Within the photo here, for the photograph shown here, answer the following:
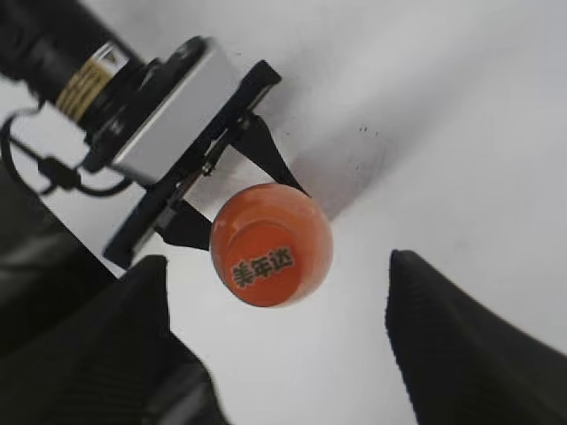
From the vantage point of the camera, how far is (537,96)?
39.4 centimetres

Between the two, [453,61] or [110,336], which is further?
[453,61]

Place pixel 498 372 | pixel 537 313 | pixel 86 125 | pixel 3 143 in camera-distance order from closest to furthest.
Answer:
pixel 498 372 → pixel 86 125 → pixel 3 143 → pixel 537 313

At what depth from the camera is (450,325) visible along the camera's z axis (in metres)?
0.083

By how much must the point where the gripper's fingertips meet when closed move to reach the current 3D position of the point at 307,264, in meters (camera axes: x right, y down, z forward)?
(0.009, 0.000, 0.040)

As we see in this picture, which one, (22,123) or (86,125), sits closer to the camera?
(86,125)

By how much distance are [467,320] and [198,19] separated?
1.260 ft

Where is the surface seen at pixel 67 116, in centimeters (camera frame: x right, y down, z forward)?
(-12.9, -4.8, 26.0)

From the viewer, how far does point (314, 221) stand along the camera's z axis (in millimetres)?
203

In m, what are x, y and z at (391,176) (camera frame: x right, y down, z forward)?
(0.096, -0.018, 0.396)

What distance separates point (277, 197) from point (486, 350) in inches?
5.60

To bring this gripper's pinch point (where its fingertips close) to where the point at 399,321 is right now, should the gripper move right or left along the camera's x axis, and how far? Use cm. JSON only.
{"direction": "right", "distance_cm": 3.0}

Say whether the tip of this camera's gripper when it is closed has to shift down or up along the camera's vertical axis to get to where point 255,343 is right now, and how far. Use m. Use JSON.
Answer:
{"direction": "down", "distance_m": 0.109}

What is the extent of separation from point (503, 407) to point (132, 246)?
0.261 m

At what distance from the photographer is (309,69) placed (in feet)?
1.310

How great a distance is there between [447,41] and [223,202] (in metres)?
0.251

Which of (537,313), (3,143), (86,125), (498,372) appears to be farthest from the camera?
(537,313)

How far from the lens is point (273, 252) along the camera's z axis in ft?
0.517

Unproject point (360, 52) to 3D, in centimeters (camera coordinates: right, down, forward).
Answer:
(6.8, -13.1, 39.8)

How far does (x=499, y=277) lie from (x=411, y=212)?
9.6cm

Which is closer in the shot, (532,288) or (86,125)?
(86,125)

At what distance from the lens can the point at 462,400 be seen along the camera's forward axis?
78 millimetres

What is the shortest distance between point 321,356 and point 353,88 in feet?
0.806

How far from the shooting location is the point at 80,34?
0.807 feet

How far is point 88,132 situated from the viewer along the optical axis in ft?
0.851

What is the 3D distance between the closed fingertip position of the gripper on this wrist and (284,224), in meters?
0.047

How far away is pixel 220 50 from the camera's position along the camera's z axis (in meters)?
0.209
